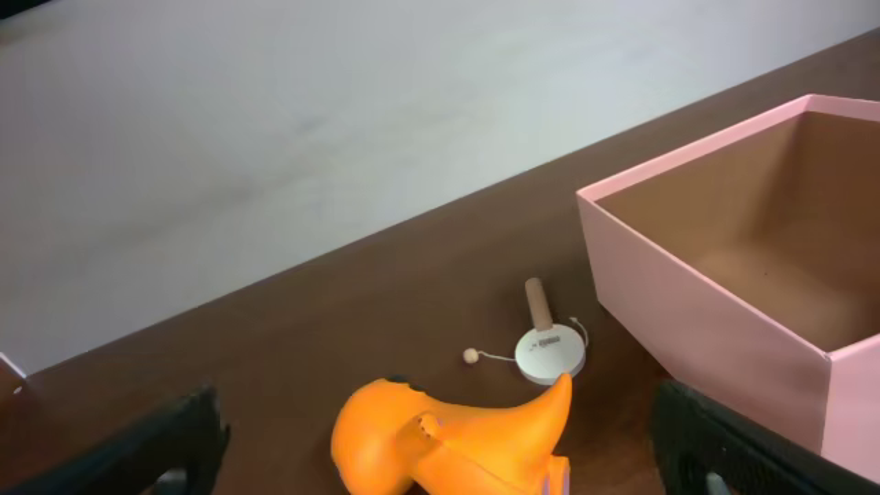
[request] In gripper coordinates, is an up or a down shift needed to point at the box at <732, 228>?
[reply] In the gripper frame, pointing straight at the box at <732, 228> requires the gripper to move down.
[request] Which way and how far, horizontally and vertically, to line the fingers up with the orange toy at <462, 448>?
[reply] Lining the jaws up with the orange toy at <462, 448> requires a translation of 11mm right and 111mm down.
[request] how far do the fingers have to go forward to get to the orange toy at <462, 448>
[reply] The gripper's remaining advance to be level with the orange toy at <462, 448> is 81mm.
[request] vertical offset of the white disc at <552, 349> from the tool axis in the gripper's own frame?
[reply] The up/down offset of the white disc at <552, 349> from the tool axis, in the gripper's frame, is 136mm down.
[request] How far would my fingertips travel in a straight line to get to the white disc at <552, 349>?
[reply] Straight-line range from the fingertips to the white disc at <552, 349>: 244mm.
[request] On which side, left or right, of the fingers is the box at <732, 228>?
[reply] From the hand's current position, the box at <732, 228> is to the right.
